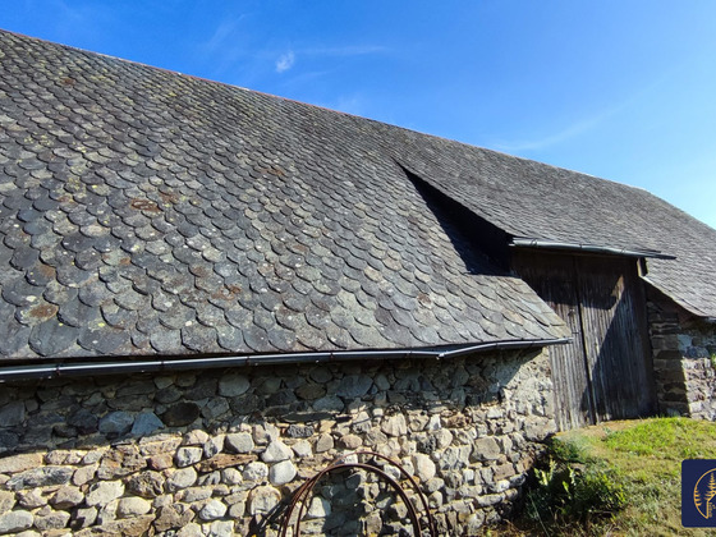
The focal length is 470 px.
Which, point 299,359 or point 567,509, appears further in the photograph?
point 567,509

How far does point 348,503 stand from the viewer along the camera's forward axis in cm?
369

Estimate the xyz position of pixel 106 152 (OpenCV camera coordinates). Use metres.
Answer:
(-2.53, -1.17, 4.73)

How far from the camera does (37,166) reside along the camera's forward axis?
165 inches

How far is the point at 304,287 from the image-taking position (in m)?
4.05

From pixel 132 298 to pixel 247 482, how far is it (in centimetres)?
154

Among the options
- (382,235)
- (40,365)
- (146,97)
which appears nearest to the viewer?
(40,365)

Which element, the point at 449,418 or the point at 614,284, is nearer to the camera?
the point at 449,418

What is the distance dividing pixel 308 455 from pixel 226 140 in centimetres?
412

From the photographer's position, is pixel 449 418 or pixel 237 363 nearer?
pixel 237 363

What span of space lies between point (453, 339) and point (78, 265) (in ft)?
9.92

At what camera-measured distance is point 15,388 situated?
2.88m

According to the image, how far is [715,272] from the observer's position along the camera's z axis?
917 cm

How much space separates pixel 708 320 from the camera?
268 inches

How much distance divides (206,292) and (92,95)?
3.75 m

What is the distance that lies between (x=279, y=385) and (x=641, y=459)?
3847mm

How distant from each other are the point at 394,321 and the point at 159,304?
6.20 feet

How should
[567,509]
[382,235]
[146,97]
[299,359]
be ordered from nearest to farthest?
1. [299,359]
2. [567,509]
3. [382,235]
4. [146,97]

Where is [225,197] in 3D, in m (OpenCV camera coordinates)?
(-1.35, -0.72, 4.78)

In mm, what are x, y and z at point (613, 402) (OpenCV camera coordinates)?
(3535, 1851, 6547)

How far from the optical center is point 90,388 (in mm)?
3055

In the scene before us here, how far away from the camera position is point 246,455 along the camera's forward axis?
3388 mm

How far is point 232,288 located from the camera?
3.74m
